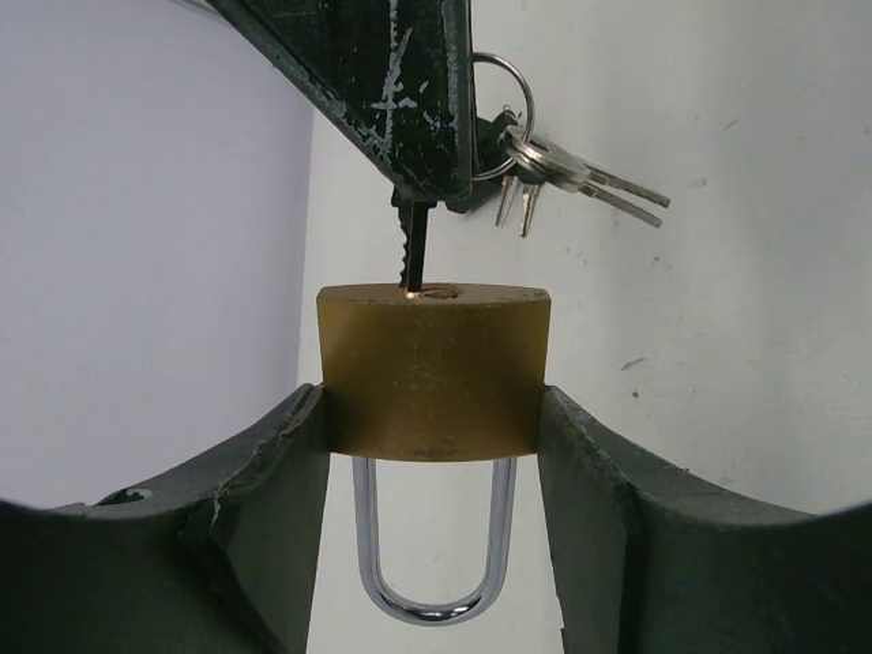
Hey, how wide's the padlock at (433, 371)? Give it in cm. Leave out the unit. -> 5.7
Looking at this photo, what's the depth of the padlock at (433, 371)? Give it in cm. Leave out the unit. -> 12.9
